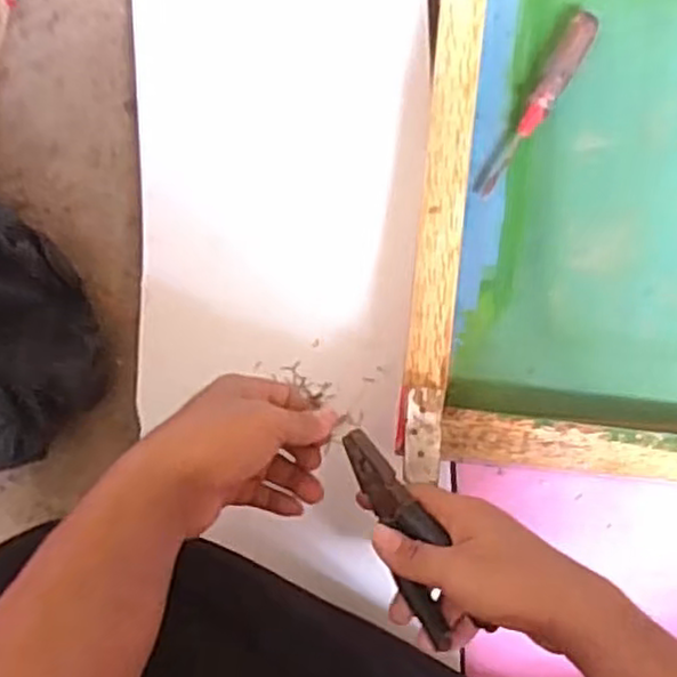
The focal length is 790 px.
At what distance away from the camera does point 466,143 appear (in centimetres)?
62.6

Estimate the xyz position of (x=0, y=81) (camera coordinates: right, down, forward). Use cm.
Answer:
(-25.3, -18.8, 71.6)

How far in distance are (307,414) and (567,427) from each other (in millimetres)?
195

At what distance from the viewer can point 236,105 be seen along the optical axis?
69.2 centimetres

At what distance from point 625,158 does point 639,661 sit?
414 millimetres

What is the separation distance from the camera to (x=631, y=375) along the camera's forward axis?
0.603 meters

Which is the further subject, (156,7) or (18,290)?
(156,7)

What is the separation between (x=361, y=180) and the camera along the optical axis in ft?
2.172

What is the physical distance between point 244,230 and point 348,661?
1.111ft

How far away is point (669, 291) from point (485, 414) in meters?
0.183

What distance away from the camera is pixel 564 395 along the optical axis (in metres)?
0.610

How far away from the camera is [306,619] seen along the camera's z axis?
1.694 feet

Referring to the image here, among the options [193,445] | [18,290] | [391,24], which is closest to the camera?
[193,445]

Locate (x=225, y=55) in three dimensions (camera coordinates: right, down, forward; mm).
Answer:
(-81, -214, 702)

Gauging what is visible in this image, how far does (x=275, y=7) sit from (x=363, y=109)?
0.356 feet

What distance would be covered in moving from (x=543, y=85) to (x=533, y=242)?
12.1 cm

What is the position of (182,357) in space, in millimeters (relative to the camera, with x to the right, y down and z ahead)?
(-115, 20, 639)

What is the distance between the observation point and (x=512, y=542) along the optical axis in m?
0.422

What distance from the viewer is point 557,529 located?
1.881 ft

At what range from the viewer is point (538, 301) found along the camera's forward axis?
0.612 meters

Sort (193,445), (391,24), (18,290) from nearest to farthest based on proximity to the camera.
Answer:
(193,445) → (18,290) → (391,24)

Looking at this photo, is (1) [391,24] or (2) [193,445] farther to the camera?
(1) [391,24]

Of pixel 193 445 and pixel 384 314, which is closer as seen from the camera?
pixel 193 445
